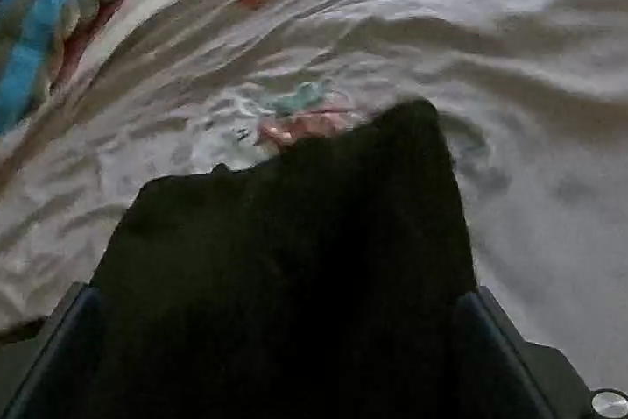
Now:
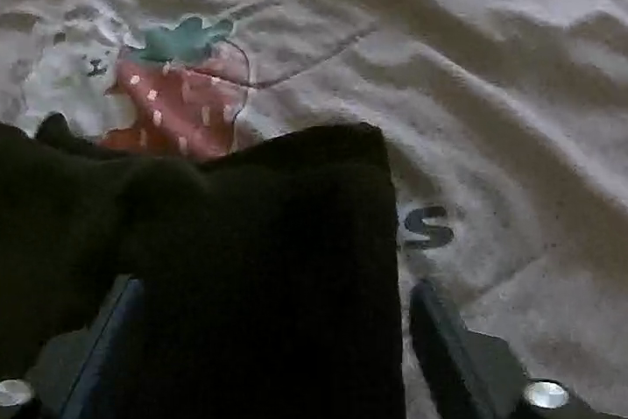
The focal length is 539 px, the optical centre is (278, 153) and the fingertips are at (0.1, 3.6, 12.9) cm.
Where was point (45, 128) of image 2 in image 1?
[216, 169]
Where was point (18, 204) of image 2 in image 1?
[205, 201]
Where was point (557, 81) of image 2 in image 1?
[540, 42]
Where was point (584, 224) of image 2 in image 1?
[574, 119]
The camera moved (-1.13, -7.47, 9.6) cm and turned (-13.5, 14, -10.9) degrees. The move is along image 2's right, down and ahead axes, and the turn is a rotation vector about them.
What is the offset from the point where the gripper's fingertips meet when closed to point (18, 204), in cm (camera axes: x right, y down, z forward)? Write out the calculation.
Same point in image 1: (205, 201)
Lens distortion: noticeable, but triangulation still works here
With the camera's turn undone = (205, 201) rotated by (13.5, -14, 10.9) degrees = (66, 43)
Disparity in y = 43 − 204 = -161 px
Pixels from centre = 43 − 153 = -110 px
Depth = (focal length × move down − pixels from centre × move ahead) / disparity = (539 × (-7.47) − (-110) × 9.6) / (-161) = (-4026.33 − (-1056)) / (-161) = -2970.33 / (-161) = 18.4 cm
Right of the camera ≈ -9.7 cm
Down from the camera ≈ 1.9 cm
From the fingertips = (right, down, depth) − fingertips = (-9.7, 1.9, 18.4) − (0.1, 3.6, 12.9) = (-9.8, -1.7, 5.5) cm
If I closed now, would that point be between the fingertips? no
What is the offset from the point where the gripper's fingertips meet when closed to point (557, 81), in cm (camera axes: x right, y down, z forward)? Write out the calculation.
Same point in image 1: (540, 42)
Lens distortion: too large to triangulate
Depth ≈ 17.9 cm
Right of the camera ≈ 10.3 cm
Down from the camera ≈ -2.7 cm
From the fingertips = (right, down, depth) − fingertips = (10.3, -2.7, 17.9) − (0.1, 3.6, 12.9) = (10.2, -6.3, 5.0) cm
If I closed now, would that point be between the fingertips? no
